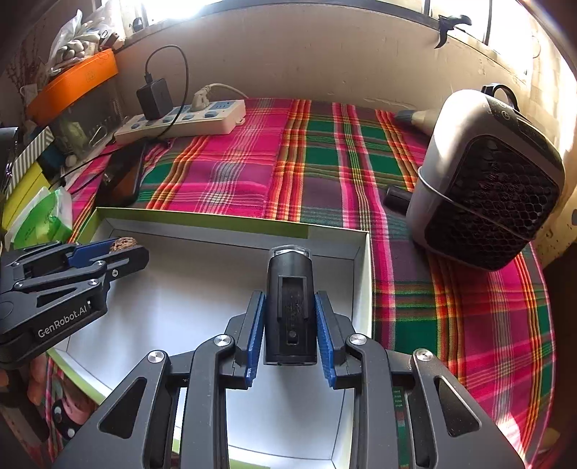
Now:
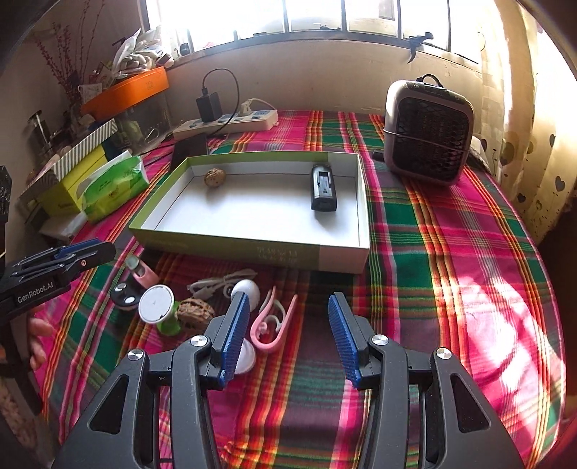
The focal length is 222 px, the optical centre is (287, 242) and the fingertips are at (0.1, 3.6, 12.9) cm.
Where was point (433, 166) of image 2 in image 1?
[482, 251]
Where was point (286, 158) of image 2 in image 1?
[235, 225]
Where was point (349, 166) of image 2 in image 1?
[347, 246]
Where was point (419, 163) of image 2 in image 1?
[462, 243]
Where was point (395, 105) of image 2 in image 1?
[457, 144]
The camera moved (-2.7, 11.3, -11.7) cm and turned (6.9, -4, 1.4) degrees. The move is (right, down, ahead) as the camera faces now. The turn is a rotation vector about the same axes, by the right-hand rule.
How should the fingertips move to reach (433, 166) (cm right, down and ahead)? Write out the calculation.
In image 1: (482, 251)
Lens distortion: too large to triangulate
Depth: about 22.5 cm
Right of the camera: about 18.5 cm
Down from the camera: about -9.6 cm
Offset = (right, down, depth) - fingertips = (18.5, -9.6, 22.5) - (0.1, 3.6, 12.9) = (18.4, -13.2, 9.6) cm
Would closing now pinch that exact spot? no
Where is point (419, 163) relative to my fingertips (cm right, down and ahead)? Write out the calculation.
In image 1: (462, 243)
Lens distortion: too large to triangulate
Depth: about 23.3 cm
Right of the camera: about 16.7 cm
Down from the camera: about -10.0 cm
Offset = (right, down, depth) - fingertips = (16.7, -10.0, 23.3) - (0.1, 3.6, 12.9) = (16.6, -13.6, 10.4) cm
Would closing now pinch that exact spot? no
